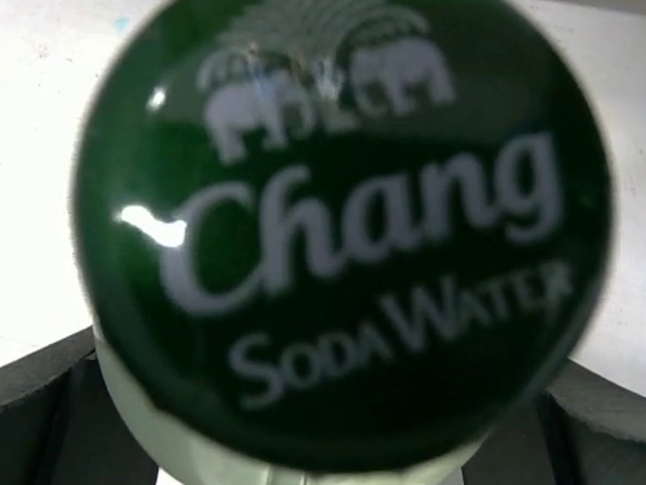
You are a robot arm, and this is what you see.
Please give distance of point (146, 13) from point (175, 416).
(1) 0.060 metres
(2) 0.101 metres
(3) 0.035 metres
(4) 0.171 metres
4
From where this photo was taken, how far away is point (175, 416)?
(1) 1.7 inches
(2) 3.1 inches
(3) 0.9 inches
2
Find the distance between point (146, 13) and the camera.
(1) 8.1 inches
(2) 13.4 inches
1
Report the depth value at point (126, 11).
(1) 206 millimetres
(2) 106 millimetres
1
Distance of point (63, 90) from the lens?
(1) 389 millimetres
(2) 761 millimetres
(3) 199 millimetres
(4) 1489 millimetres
3
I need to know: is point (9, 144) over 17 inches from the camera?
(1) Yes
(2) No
2
